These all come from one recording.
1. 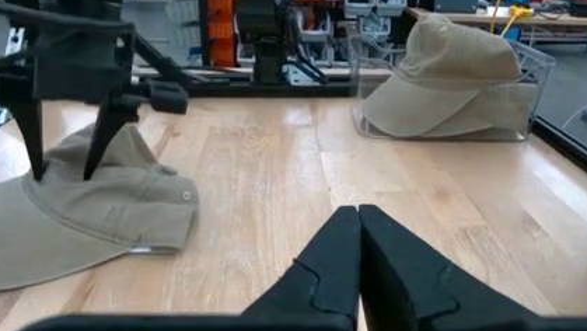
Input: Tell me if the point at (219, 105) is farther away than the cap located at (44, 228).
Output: yes
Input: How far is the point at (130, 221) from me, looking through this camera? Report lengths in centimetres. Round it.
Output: about 36 cm
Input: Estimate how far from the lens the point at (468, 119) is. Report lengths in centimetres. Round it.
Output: about 57 cm
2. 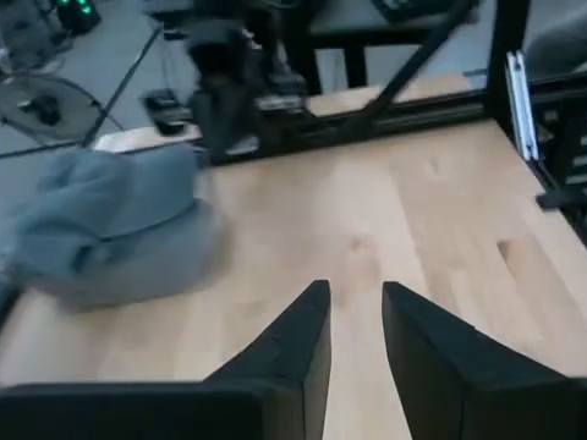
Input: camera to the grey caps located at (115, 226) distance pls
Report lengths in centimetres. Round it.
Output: about 46 cm
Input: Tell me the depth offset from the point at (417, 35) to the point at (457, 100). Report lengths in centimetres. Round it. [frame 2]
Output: about -14 cm
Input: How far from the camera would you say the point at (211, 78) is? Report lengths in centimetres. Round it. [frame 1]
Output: about 76 cm
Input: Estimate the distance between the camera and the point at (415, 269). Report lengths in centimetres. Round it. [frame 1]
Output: about 7 cm
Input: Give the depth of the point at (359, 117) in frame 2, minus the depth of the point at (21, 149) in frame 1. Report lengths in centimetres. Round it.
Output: 10 cm
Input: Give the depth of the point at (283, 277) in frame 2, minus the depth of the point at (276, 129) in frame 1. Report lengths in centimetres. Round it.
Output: -13 cm
